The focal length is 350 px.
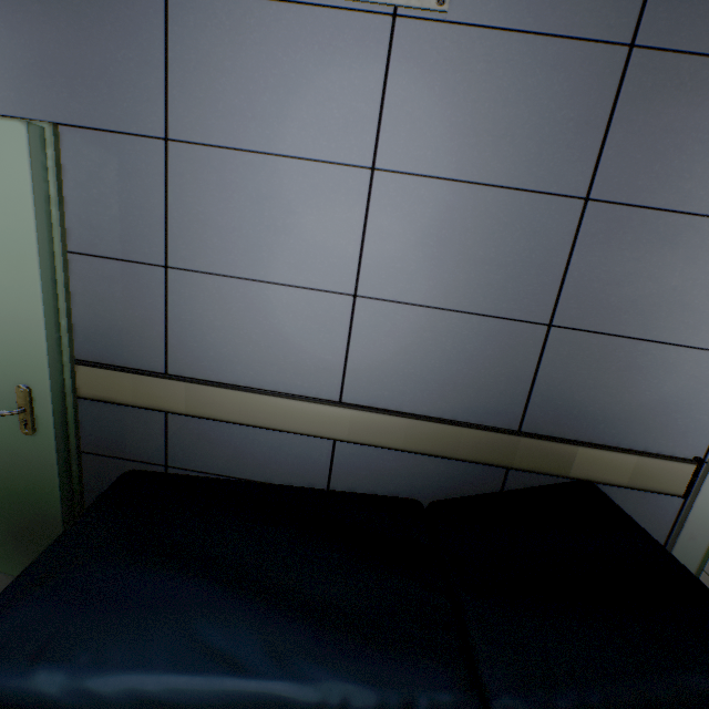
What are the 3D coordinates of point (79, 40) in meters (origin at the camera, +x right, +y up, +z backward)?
(-1.02, 1.16, -1.31)

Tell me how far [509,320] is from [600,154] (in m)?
0.67

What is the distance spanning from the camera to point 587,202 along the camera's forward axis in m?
1.34

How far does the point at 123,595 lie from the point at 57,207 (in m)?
1.33

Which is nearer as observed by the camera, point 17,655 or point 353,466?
point 17,655

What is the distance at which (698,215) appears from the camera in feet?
4.34

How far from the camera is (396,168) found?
135cm

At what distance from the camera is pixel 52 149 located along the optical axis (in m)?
1.26

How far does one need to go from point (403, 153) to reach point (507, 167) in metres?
0.39

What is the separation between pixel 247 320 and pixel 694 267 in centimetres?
180

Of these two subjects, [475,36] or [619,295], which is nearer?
[475,36]

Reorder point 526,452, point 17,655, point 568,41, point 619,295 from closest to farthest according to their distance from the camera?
point 17,655, point 568,41, point 619,295, point 526,452

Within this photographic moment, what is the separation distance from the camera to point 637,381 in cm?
150

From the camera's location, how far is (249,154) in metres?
1.38

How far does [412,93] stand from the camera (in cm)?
129

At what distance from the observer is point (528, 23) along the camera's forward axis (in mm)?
1210

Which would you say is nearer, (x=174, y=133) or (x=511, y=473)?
(x=174, y=133)

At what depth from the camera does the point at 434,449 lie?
159cm

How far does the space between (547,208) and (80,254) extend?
1926 millimetres

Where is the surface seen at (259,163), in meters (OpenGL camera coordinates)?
(-0.37, 0.74, -1.38)

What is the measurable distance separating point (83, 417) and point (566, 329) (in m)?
2.25

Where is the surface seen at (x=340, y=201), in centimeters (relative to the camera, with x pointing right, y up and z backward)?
(-5, 60, -140)

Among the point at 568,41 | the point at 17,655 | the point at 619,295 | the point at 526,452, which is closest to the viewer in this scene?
the point at 17,655
